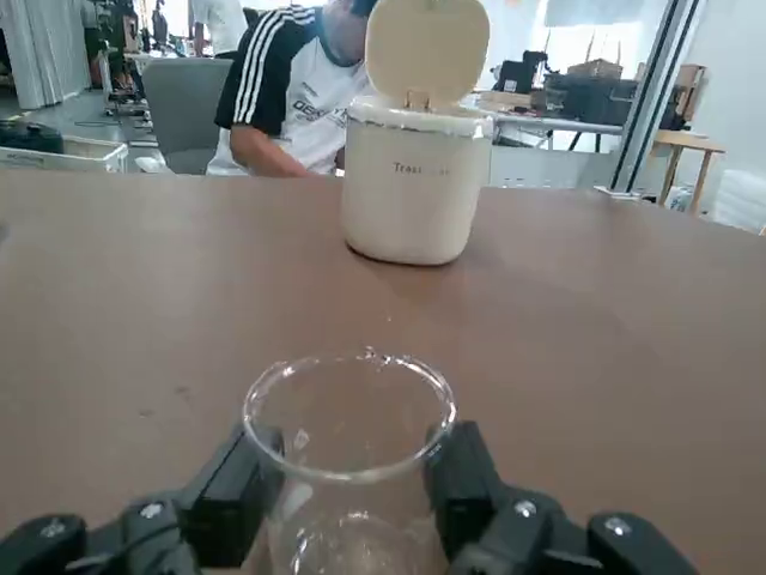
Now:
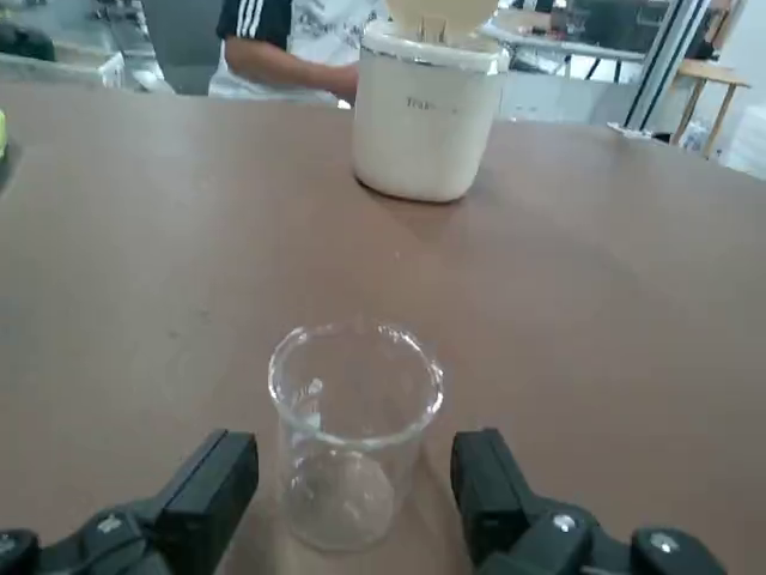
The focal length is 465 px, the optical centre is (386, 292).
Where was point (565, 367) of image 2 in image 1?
[579, 433]
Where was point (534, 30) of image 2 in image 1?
[516, 109]
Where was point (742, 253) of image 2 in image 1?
[749, 304]
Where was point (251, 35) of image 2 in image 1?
[247, 121]
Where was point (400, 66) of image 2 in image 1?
[387, 133]
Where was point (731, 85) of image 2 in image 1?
[707, 151]
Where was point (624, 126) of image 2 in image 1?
[611, 188]
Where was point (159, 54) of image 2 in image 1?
[161, 143]
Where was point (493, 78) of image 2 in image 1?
[479, 141]
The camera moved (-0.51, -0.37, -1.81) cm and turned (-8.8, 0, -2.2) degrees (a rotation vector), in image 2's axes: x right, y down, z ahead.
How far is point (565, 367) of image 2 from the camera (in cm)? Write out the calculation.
In image 1: (579, 433)
Lens distortion: small
Without the rotation = (579, 433) rotated by (8.8, 0, 2.2) degrees = (568, 365)
Parallax in x = 568 − 565 = 3 px, too small to triangulate
Depth by eye ≈ 28.2 cm
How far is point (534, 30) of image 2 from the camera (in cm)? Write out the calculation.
In image 1: (516, 109)
Lens distortion: small
Without the rotation = (516, 109) rotated by (8.8, 0, 2.2) degrees = (535, 26)
Parallax in y = 26 − 30 = -4 px, too small to triangulate
Depth by eye ≈ 229.7 cm
